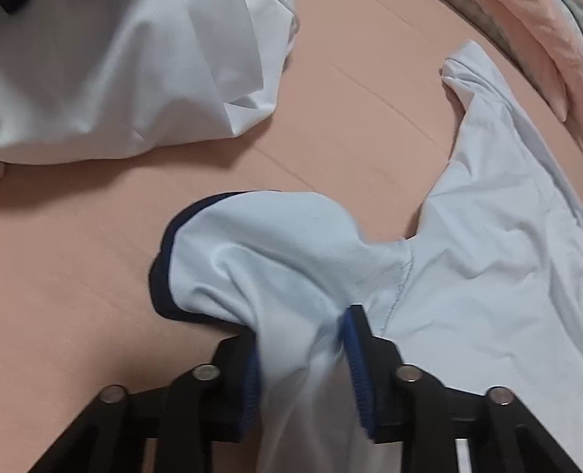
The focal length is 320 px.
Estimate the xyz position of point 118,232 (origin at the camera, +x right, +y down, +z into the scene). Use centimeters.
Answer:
(-7.0, -0.1, 11.4)

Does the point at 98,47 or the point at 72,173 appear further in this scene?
the point at 72,173

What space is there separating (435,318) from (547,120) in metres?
0.520

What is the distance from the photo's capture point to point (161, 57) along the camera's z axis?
9.1 centimetres

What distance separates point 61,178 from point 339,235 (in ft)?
0.399

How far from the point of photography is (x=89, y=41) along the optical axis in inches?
3.01

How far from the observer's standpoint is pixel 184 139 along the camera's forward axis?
126 millimetres

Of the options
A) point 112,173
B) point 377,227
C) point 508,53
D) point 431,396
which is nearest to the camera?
point 431,396

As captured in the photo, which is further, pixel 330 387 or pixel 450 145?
pixel 450 145

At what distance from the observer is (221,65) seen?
112 mm

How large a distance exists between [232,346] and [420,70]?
0.284 m

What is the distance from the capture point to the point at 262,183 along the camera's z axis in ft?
0.478

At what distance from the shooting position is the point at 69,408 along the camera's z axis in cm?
8.2

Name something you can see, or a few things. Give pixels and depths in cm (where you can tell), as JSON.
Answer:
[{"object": "pink bed sheet", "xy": [28, 289]}, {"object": "pale blue shirt", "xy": [489, 248], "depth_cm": 14.8}]

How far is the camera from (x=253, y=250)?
0.112m

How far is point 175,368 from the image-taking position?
103 millimetres

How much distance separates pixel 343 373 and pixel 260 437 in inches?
1.62

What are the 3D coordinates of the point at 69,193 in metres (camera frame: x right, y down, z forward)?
(-0.096, -0.018, 0.111)
